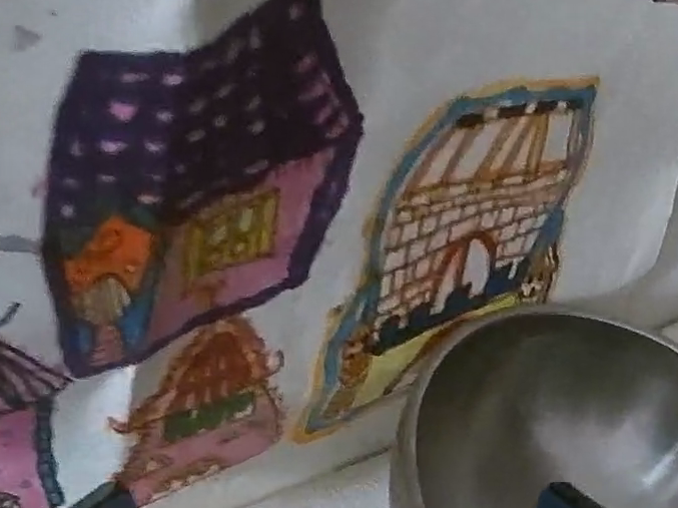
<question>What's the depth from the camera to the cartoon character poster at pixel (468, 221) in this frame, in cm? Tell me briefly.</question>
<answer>The depth is 17.7 cm.</answer>
